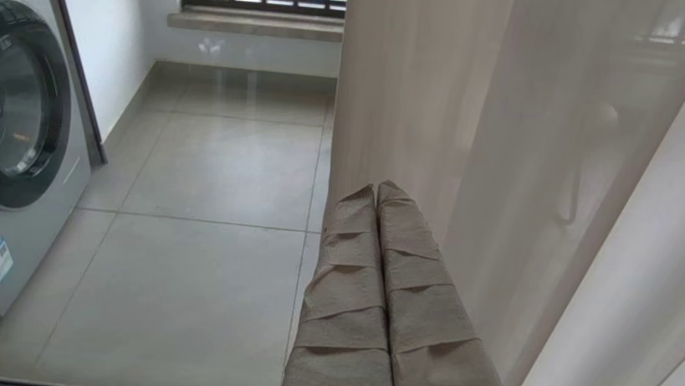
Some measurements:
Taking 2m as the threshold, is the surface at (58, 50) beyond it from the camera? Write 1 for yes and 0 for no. 0
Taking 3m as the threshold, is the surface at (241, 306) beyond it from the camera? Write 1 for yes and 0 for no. 0
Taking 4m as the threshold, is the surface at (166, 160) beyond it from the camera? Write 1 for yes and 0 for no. 0
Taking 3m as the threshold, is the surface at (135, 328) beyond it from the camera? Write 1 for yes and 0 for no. 0
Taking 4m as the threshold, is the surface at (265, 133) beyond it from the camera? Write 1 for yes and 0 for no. 0
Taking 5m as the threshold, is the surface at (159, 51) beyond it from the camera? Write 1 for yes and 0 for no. 0
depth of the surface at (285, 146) Approximately 1.92m
